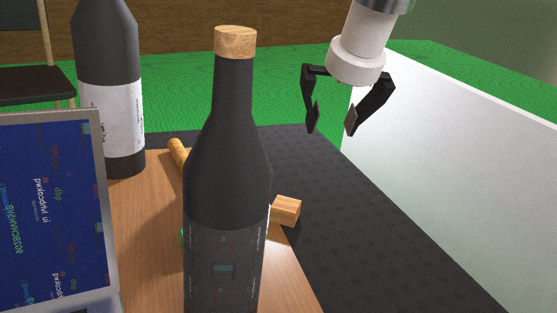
Between point x=265, y=291 and the block seen at x=285, y=210, what's the distance?
[a] 467 mm [b] 131 mm [c] 247 mm [d] 882 mm
[b] 131 mm
If I'm looking through this camera, how far away is point x=355, y=6?
[a] 175 mm [b] 367 mm
[b] 367 mm
Tell me the distance from the viewpoint to the block seen at x=285, y=210.
[a] 569 mm [b] 302 mm
[a] 569 mm
What is the distance between the bottle seen at x=226, y=189 and point x=232, y=249, measured point to point?
[a] 85 mm [b] 60 mm [c] 30 mm [d] 43 mm
[b] 60 mm
